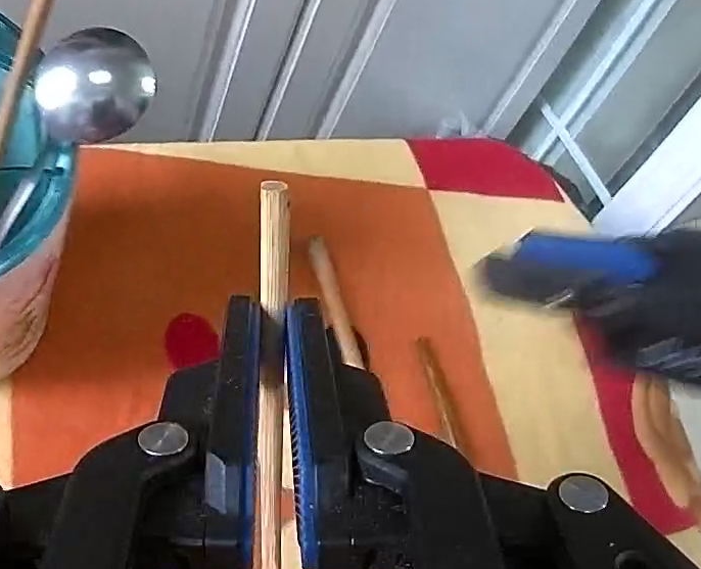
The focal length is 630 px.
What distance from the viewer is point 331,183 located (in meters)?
0.394

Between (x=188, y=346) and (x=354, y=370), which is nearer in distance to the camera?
(x=354, y=370)

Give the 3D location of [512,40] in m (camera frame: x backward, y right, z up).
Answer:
(-0.773, 0.223, 0.313)

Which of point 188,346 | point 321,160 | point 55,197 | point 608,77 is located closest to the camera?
point 55,197

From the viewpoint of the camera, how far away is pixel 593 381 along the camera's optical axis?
39.0 cm

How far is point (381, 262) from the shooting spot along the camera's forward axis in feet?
1.233

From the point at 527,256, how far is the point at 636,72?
2.616ft

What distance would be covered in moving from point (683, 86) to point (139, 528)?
3.675ft

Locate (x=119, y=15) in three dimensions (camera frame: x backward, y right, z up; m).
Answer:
(-0.518, -0.213, 0.246)

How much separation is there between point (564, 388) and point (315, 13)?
450 mm

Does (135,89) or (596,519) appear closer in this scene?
(596,519)

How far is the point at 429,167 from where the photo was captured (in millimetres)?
435

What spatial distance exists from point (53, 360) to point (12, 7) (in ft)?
1.218

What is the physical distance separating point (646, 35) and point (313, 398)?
0.892m

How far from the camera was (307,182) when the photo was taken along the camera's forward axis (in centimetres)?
38.7

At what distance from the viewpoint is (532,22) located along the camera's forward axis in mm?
754

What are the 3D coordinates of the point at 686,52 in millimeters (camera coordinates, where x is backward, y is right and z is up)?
(-856, 549, 338)

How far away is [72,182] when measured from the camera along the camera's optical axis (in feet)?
0.638

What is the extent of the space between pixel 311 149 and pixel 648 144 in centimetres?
88.7

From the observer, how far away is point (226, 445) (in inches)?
3.30

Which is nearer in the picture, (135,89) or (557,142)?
(135,89)

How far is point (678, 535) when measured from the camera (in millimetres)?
351

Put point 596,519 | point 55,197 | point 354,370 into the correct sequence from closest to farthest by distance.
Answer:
point 596,519
point 354,370
point 55,197
